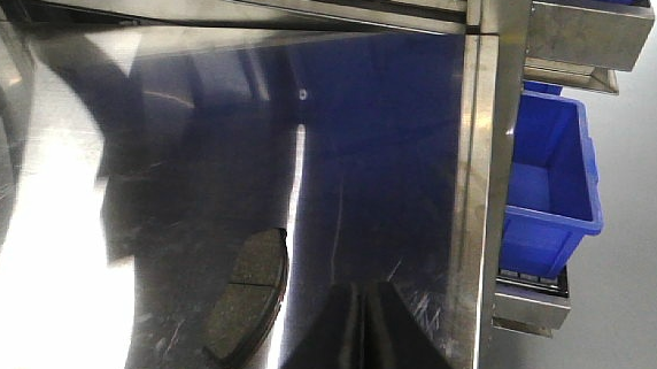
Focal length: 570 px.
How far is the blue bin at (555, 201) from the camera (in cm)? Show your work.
Physical span ≈ 36.8 cm
Endpoints: (547, 276), (567, 99)
Span in the image = √((567 − 547)² + (276 − 99)²) = 178 px
Depth = focal length × physical span / span in the image = 570 × 36.8 / 178 = 117.8 cm
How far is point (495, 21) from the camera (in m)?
0.587
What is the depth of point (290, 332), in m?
0.357
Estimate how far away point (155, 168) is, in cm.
48.3
